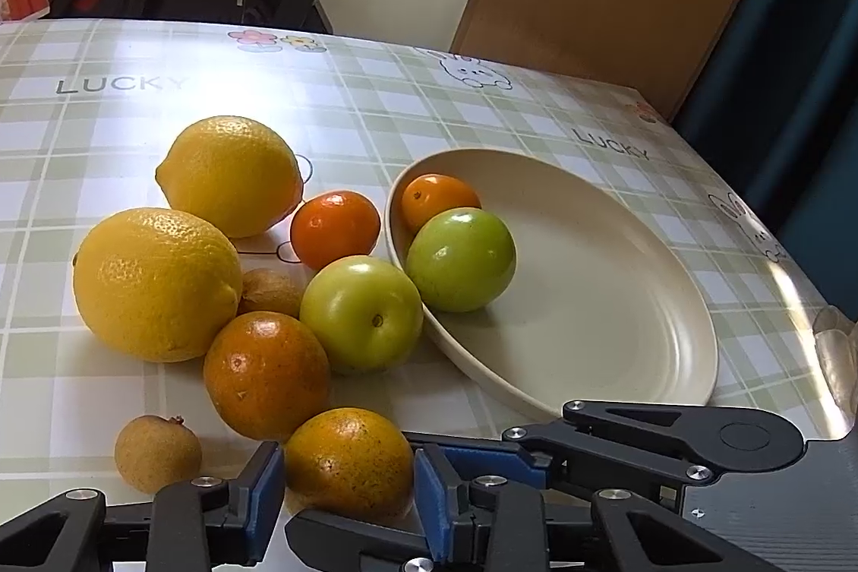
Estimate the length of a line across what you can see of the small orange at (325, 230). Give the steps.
Physical span ≈ 4.1 cm
Edges: (290, 242), (377, 213)
Span in pixels = √((377 − 290)² + (242 − 213)²) = 92 px
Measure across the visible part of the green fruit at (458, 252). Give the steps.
Physical span ≈ 4.4 cm
Edges: (438, 215), (486, 304)
Span in pixels = √((486 − 438)² + (304 − 215)²) = 101 px
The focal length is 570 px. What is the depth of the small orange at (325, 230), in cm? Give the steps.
Depth = focal length × physical span / span in pixels = 570 × 4.1 / 92 = 25.4 cm
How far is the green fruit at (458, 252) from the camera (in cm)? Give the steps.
Depth = focal length × physical span / span in pixels = 570 × 4.4 / 101 = 24.8 cm
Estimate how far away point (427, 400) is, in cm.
23.3
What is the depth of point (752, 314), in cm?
34.7
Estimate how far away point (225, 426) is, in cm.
20.3
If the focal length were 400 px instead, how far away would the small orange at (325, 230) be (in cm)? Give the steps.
Depth = focal length × physical span / span in pixels = 400 × 4.1 / 92 = 17.8 cm
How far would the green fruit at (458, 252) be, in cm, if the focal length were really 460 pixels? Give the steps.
Depth = focal length × physical span / span in pixels = 460 × 4.4 / 101 = 20.0 cm
